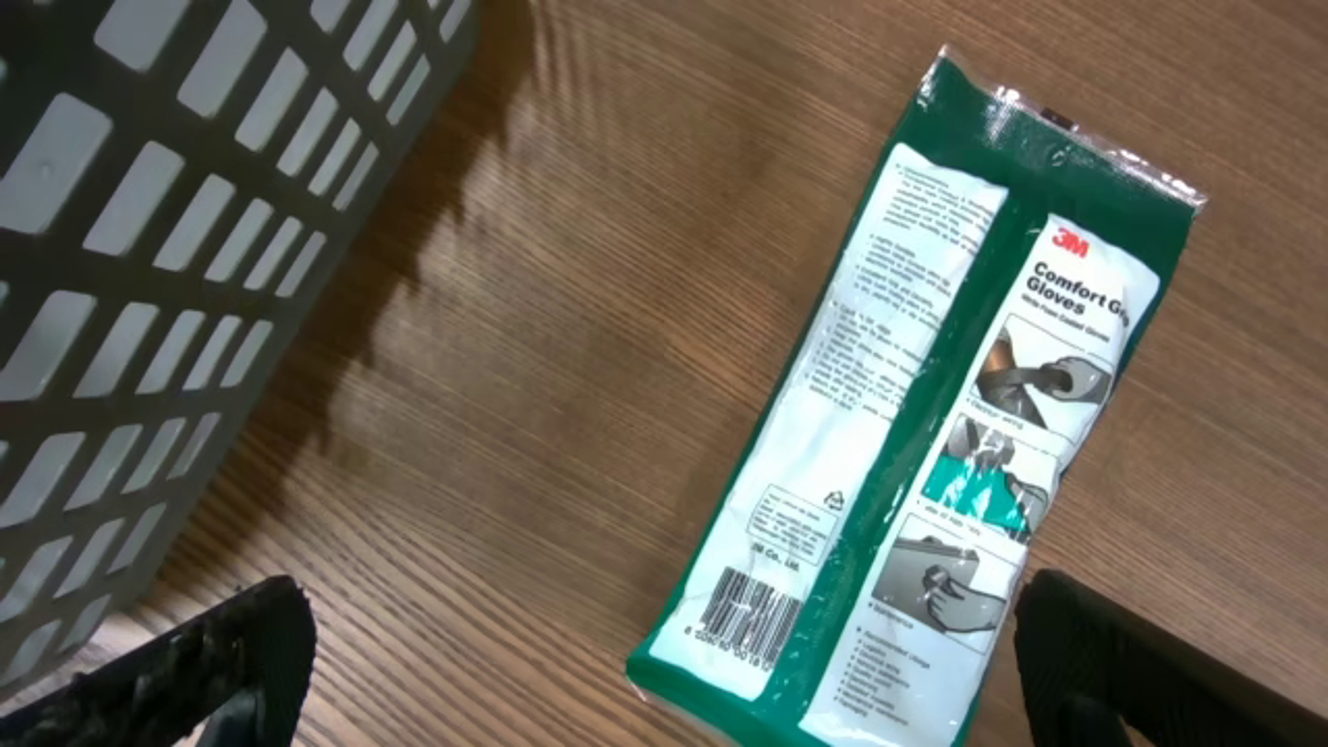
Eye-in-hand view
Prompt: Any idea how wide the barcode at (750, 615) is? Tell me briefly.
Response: Around 35 millimetres across.

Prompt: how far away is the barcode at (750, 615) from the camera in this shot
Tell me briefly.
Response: The depth is 268 millimetres.

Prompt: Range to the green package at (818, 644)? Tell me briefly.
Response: I'd say 270 millimetres.

